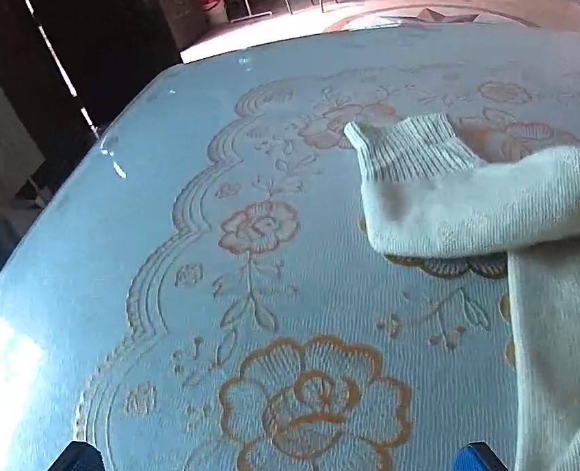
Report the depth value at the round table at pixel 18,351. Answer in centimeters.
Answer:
~25.8 cm.
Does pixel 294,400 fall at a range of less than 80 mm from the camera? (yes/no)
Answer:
No.
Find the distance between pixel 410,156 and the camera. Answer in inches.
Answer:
~11.6 in.
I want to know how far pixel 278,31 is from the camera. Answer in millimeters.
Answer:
~3930 mm.
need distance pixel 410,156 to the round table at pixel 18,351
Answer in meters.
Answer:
~0.318 m.
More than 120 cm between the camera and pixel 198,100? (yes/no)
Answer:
No.
